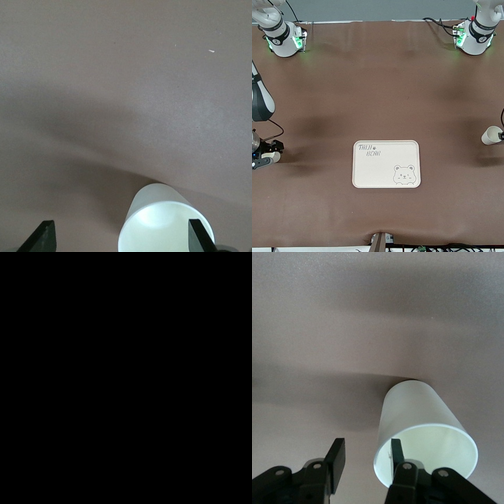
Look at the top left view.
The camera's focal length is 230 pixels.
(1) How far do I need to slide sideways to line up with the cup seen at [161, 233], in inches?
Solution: 1.5 in to the right
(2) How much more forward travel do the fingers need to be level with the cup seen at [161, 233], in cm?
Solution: 7.4 cm
